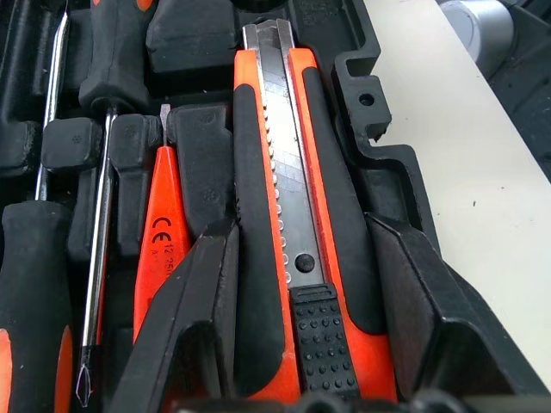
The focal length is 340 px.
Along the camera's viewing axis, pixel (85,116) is 12.2 cm out.
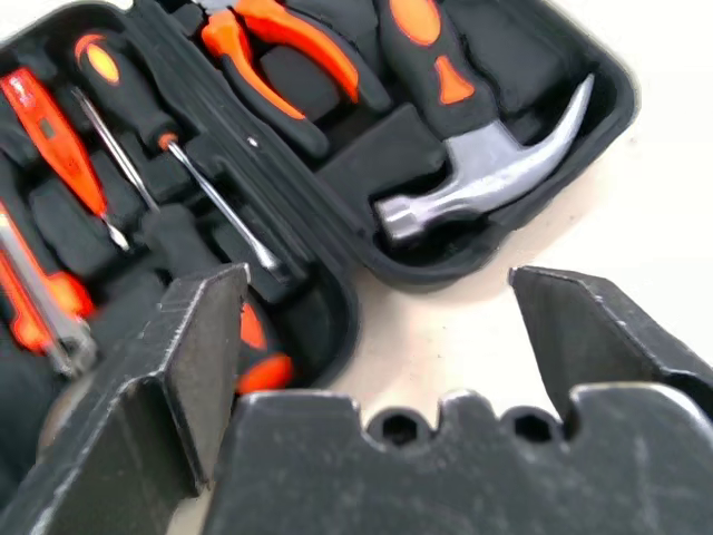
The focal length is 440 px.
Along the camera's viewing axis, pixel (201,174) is 19.1 cm out.
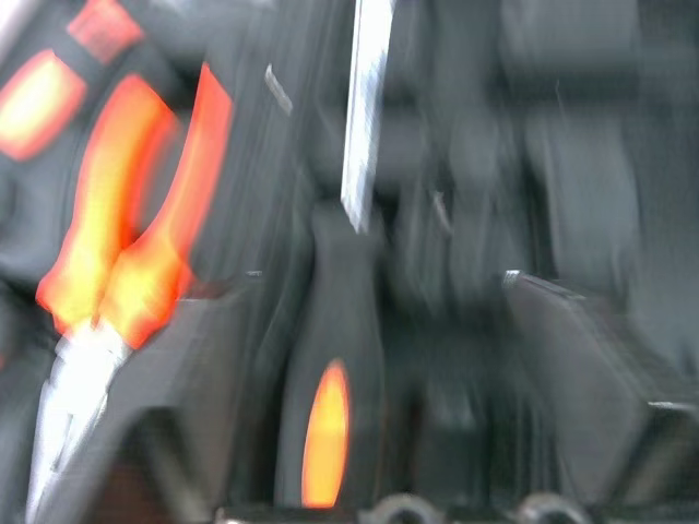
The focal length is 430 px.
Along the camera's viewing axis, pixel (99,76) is 16.9 cm out.
